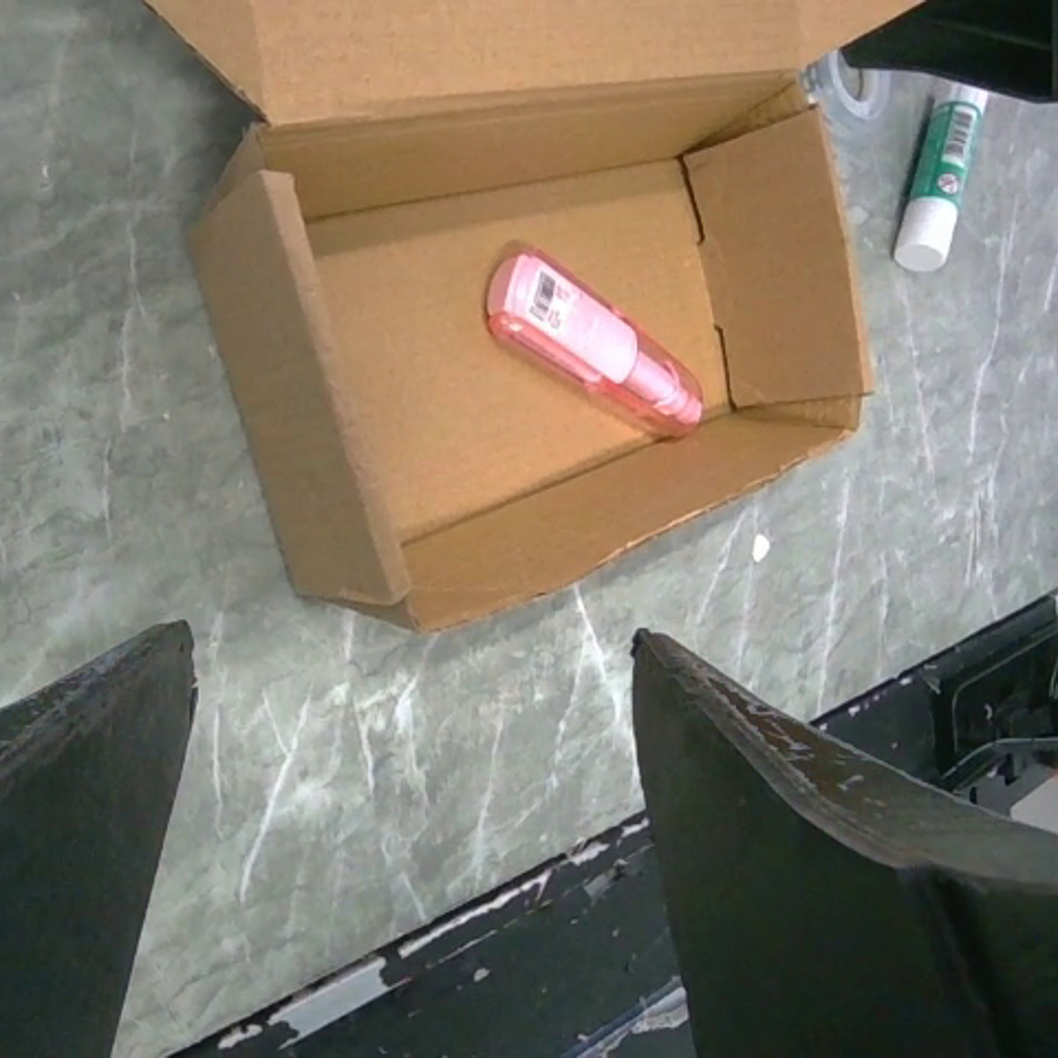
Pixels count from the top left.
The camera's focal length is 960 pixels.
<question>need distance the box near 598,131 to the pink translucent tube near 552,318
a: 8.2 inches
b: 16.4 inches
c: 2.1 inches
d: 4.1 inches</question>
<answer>c</answer>
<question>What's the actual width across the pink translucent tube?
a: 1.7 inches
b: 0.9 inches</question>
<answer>b</answer>
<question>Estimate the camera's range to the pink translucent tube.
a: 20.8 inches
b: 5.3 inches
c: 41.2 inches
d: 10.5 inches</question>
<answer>d</answer>
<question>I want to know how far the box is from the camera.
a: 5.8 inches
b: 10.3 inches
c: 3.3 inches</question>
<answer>b</answer>
